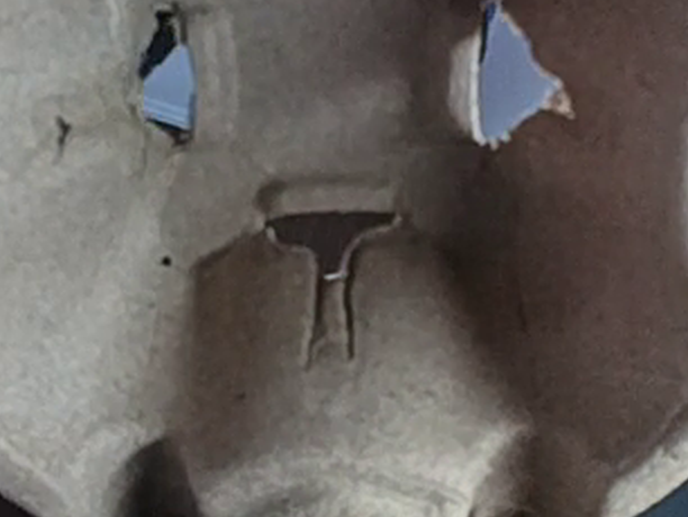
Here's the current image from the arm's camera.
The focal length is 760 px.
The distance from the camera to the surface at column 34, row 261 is 81 mm.
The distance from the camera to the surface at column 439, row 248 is 106 mm.
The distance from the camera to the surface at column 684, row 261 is 73 mm.
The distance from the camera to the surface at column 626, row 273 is 81 mm.
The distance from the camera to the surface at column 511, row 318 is 96 mm.
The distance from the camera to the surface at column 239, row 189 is 108 mm.
